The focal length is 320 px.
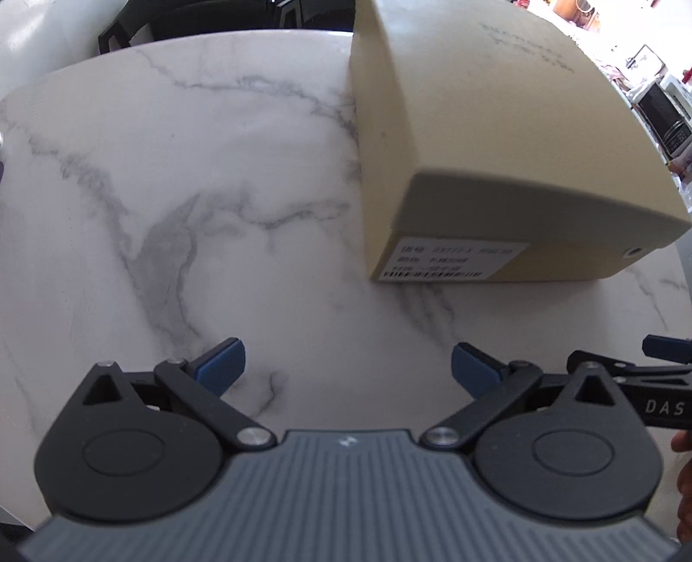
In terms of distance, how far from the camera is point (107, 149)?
0.232 meters

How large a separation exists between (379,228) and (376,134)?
0.057 metres

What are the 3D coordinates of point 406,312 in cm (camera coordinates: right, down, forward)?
(3.9, 3.0, 21.1)

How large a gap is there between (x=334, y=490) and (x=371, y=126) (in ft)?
0.647

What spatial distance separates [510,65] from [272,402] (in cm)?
25.9

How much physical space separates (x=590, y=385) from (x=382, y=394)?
135 mm

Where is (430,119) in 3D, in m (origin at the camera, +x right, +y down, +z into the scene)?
(0.034, -0.062, 0.121)

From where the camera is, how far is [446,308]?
0.707ft

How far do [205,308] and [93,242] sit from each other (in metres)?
0.120

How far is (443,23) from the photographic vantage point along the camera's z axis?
0.554 feet

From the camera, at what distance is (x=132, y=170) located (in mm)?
226

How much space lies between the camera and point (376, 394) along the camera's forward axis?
7.39 inches

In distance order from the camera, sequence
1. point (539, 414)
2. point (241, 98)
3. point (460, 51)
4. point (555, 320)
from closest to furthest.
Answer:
point (539, 414) < point (460, 51) < point (555, 320) < point (241, 98)

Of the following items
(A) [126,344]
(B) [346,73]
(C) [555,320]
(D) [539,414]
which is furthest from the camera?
(B) [346,73]

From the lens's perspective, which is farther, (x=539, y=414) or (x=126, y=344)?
(x=126, y=344)

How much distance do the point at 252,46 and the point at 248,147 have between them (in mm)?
182

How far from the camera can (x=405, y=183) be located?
0.399 ft

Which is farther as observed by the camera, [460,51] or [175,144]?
[175,144]

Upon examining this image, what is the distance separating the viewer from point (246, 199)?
0.749 feet

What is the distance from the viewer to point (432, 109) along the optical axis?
4.89 inches

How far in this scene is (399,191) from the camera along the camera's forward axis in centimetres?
13.1

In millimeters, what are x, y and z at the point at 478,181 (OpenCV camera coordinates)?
(51, -34, 115)

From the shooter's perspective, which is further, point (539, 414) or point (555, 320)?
point (555, 320)
